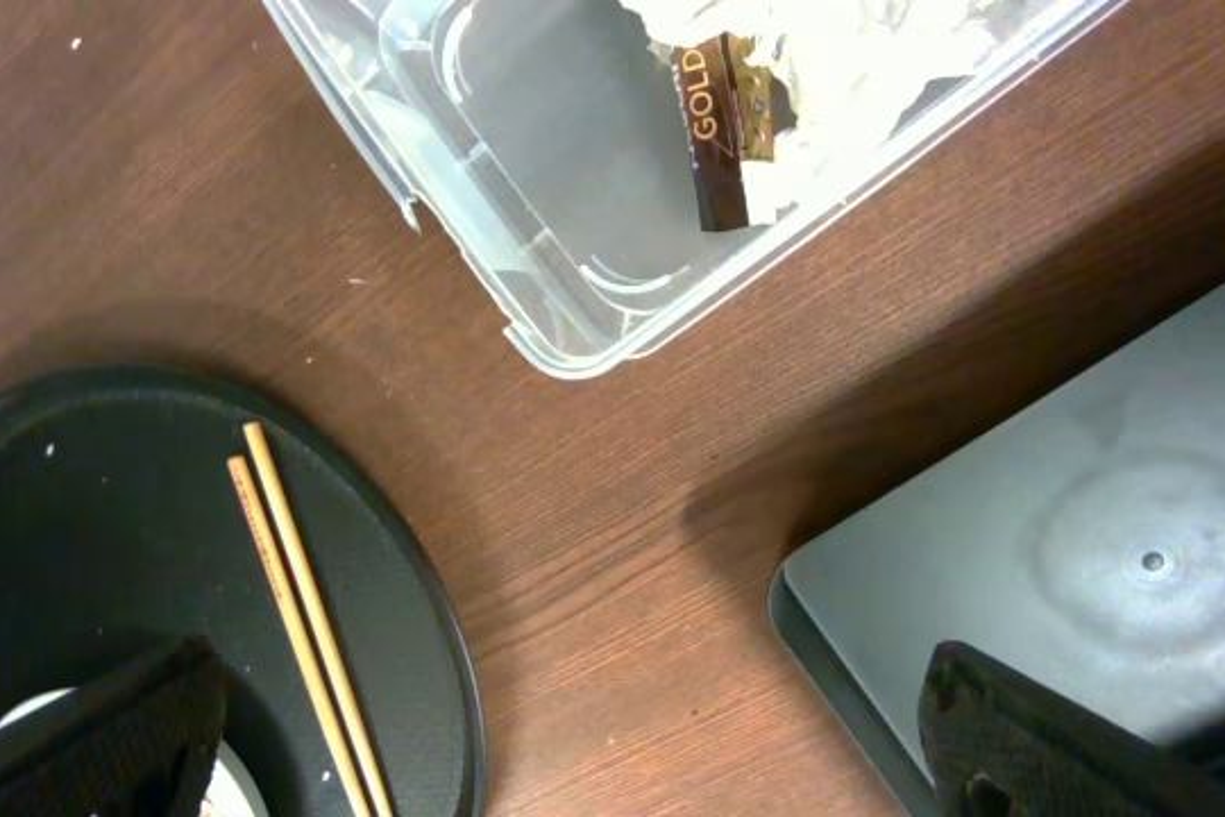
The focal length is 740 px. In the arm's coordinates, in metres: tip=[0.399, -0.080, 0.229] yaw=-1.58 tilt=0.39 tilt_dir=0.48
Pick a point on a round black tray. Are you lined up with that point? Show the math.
Round black tray: pixel (66, 552)
Spot straight below the gripper: (672, 442)
Offset right in the picture ≈ -0.320 m
Offset up in the picture ≈ -0.071 m
Picture right, in the arm's axes = (cos(yaw), sin(yaw)) = (cos(-1.58), sin(-1.58)) = (-0.009, -1.000)
Picture up, in the arm's axes = (-sin(yaw), cos(yaw)) = (1.000, -0.009)
Move = offset right × picture right + offset up × picture up = -0.320 × (-0.009, -1.000) + (-0.071) × (1.000, -0.009) = (-0.068, 0.321) m
New position = tip + move = (0.399, -0.080) + (-0.068, 0.321) = (0.331, 0.241) m
Distance to move = √((-0.068)² + 0.321²) = 0.328 m
Lined up (within 0.02 m)? 0.328 ≥ 0.02, so no
